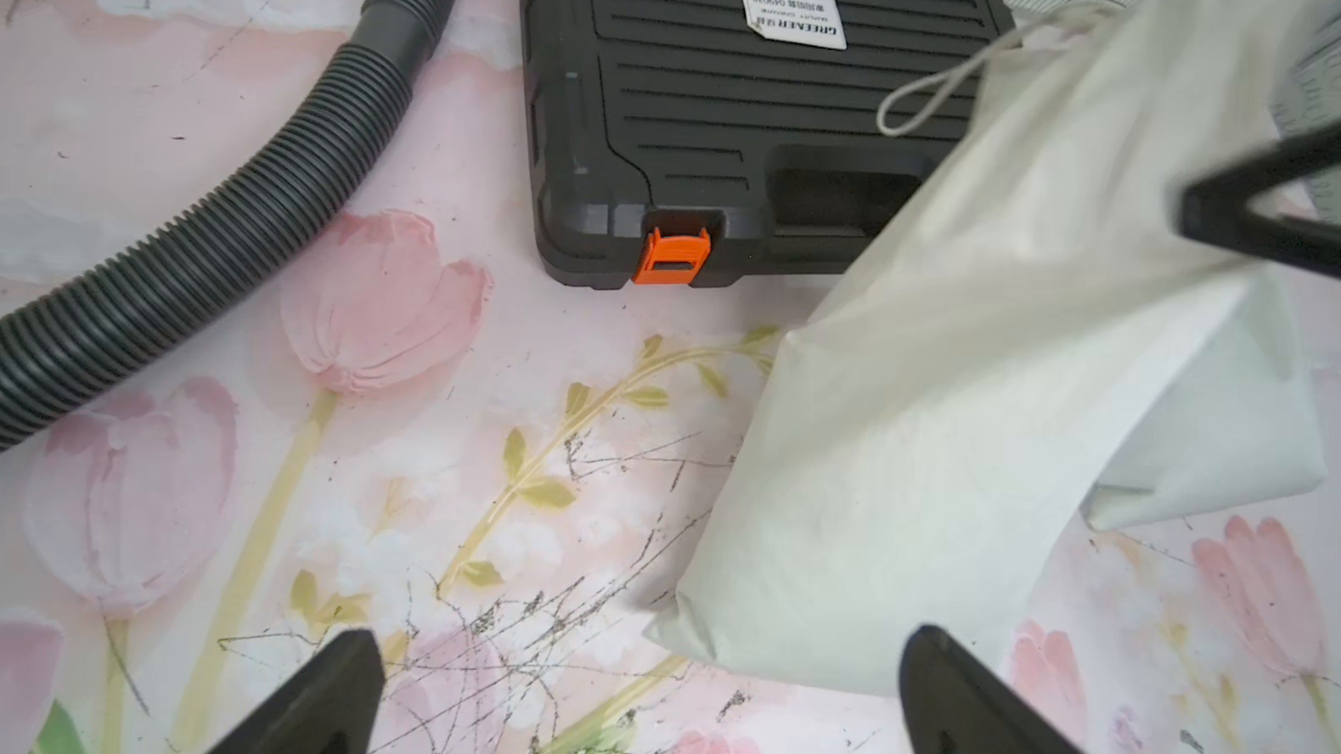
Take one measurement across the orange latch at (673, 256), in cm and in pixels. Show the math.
True size ≈ 3.6 cm
Edge pixels: (643, 256), (707, 256)
Size in the image = 707 - 643 = 64 px
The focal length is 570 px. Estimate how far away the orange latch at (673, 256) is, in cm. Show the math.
Depth = focal length × true size / size in the image = 570 × 3.6 / 64 = 32.1 cm
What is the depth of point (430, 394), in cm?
31.5
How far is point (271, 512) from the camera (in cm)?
28.0
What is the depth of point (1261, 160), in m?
0.16
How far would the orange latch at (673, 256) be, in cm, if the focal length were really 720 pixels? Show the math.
Depth = focal length × true size / size in the image = 720 × 3.6 / 64 = 40.5 cm
